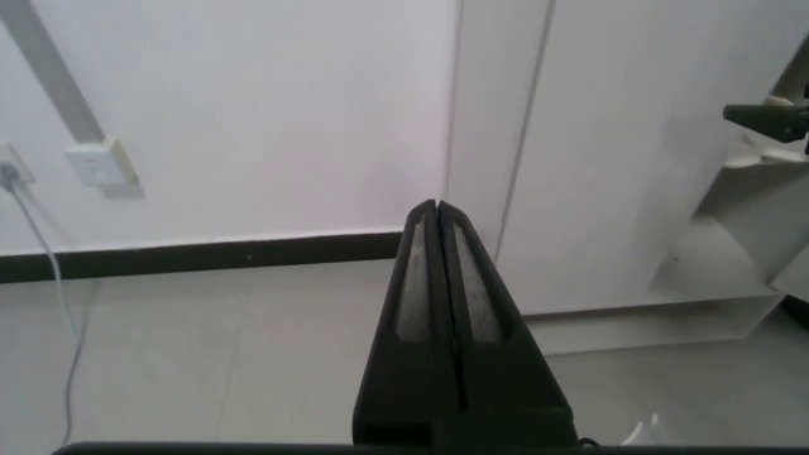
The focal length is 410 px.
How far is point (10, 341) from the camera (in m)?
0.671
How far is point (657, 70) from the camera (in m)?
0.363
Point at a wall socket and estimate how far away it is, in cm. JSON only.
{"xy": [103, 161], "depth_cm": 59.1}
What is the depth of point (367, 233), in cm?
75.7
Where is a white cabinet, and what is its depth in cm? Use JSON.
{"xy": [607, 151], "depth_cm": 41.5}
